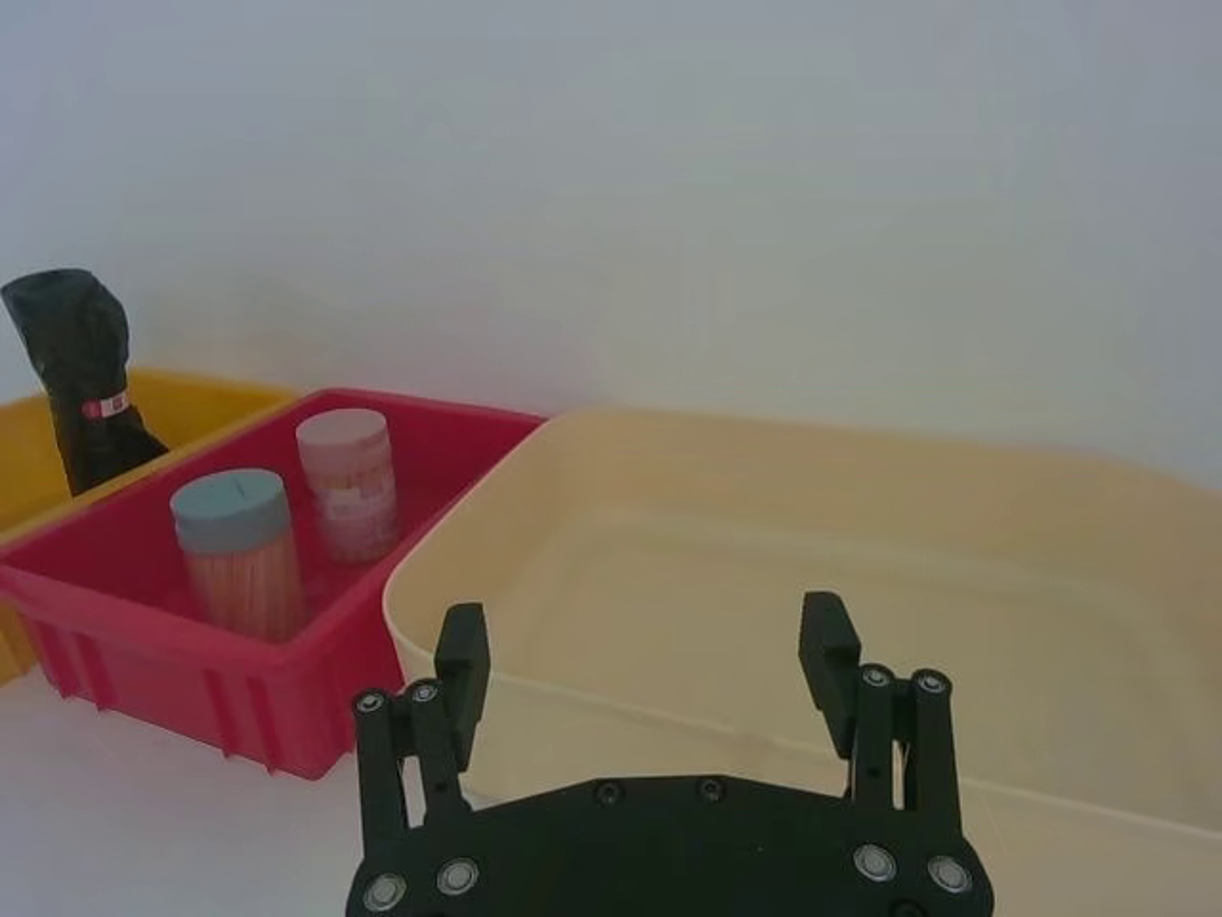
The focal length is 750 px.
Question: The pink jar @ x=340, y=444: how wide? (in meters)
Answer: 0.05 meters

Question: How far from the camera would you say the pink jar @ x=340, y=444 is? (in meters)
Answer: 0.40 meters

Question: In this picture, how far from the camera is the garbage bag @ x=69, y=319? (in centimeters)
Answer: 40 centimeters

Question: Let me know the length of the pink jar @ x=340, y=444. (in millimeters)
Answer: 89 millimeters

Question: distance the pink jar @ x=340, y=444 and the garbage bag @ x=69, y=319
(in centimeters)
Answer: 16 centimeters

